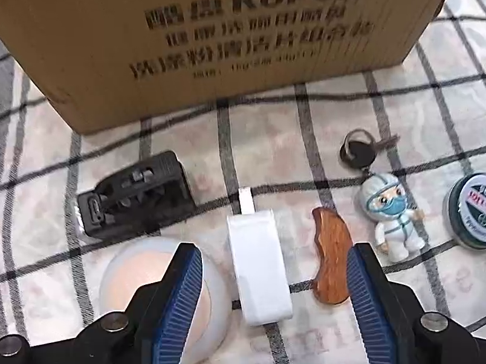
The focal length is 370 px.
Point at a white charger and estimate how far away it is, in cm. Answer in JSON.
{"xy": [258, 267], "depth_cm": 16.4}
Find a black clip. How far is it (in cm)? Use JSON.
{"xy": [135, 195], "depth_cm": 18.5}
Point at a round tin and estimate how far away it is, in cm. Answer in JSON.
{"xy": [480, 210], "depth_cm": 20.8}
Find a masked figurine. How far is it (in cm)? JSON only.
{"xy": [390, 210], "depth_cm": 19.9}
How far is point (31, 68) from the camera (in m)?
0.14
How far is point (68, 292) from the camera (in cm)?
19.0
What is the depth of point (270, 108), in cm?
24.0
